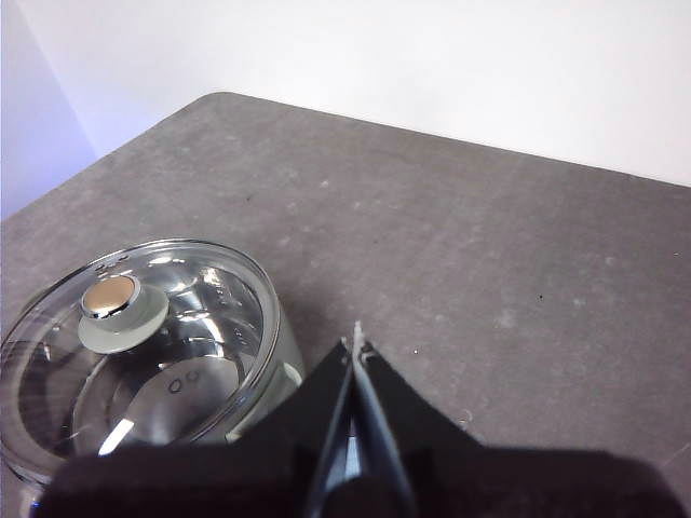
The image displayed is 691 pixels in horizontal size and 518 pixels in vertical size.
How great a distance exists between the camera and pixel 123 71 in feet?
3.934

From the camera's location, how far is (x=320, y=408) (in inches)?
3.59

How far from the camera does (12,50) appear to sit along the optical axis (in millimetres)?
1196

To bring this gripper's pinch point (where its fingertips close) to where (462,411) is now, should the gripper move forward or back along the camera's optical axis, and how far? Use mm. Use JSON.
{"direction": "forward", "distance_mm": 345}

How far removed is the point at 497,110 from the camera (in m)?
0.769

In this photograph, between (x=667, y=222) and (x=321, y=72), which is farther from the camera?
(x=321, y=72)

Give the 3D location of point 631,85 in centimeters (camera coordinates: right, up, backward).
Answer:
(36.6, 22.8, -64.7)

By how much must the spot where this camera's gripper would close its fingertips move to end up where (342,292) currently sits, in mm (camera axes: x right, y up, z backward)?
(-14, -18, -471)

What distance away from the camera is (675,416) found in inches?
17.88

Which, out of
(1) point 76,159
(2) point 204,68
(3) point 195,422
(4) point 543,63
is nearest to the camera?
(3) point 195,422

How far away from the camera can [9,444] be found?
13.99 inches

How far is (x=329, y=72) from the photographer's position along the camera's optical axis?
0.890 m

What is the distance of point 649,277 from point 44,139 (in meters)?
1.470

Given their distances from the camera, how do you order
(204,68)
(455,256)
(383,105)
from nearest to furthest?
(455,256) → (383,105) → (204,68)

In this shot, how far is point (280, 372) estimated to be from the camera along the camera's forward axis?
396mm

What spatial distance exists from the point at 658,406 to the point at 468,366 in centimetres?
17.7

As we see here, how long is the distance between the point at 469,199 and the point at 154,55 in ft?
2.675

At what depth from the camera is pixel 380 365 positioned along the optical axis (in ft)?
0.369

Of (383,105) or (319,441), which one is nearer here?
(319,441)

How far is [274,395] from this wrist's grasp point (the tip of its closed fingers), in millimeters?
279

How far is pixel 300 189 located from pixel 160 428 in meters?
0.416

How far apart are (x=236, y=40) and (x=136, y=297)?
2.403ft

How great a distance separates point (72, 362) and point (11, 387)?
64mm

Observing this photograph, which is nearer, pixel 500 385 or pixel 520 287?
pixel 500 385

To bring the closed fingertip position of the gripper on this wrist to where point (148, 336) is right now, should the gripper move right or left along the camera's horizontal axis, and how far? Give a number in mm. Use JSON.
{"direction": "left", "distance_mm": 160}

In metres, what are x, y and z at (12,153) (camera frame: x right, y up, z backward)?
(-0.902, 0.274, -1.288)

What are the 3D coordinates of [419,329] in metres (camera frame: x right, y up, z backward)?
(0.074, -0.082, -0.554)
